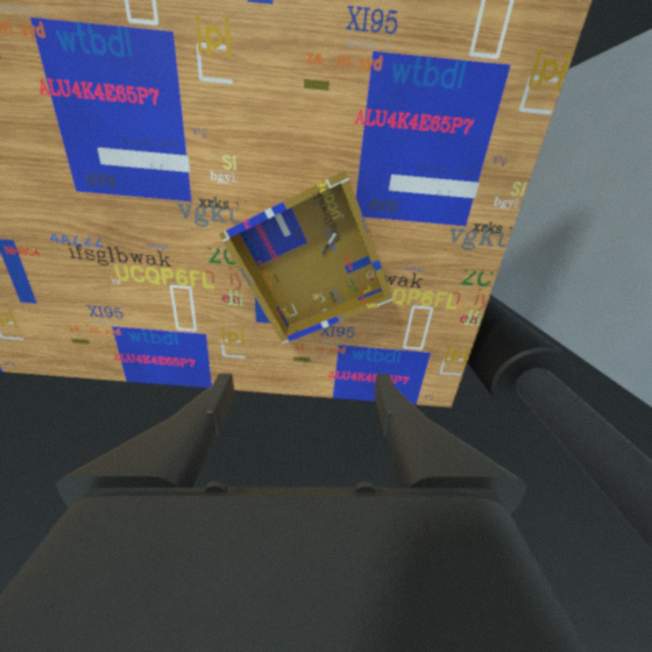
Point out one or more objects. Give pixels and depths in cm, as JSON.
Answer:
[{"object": "bolt", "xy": [330, 242], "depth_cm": 28.4}, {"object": "tray", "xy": [299, 264], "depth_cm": 29.7}]

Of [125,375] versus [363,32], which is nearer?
[363,32]

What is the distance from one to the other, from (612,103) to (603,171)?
122 millimetres

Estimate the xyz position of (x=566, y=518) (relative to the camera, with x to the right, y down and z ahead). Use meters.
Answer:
(1.344, 1.077, 1.639)

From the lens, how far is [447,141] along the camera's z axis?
0.251 metres

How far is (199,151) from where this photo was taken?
259 millimetres

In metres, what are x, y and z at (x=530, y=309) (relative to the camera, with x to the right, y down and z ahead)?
(0.489, -0.040, 0.702)

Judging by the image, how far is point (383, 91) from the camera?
0.237 meters

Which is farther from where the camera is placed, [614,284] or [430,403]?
[614,284]

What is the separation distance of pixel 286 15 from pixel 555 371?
416 mm

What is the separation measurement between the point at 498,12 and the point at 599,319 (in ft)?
1.724

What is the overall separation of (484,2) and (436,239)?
167 mm

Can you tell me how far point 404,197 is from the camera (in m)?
0.271

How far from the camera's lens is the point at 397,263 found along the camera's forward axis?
11.73 inches

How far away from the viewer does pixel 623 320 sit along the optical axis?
483 millimetres

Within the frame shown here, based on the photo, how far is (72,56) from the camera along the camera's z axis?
0.761 feet

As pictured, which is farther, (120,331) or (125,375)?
(125,375)

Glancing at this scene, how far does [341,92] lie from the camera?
23.8 cm
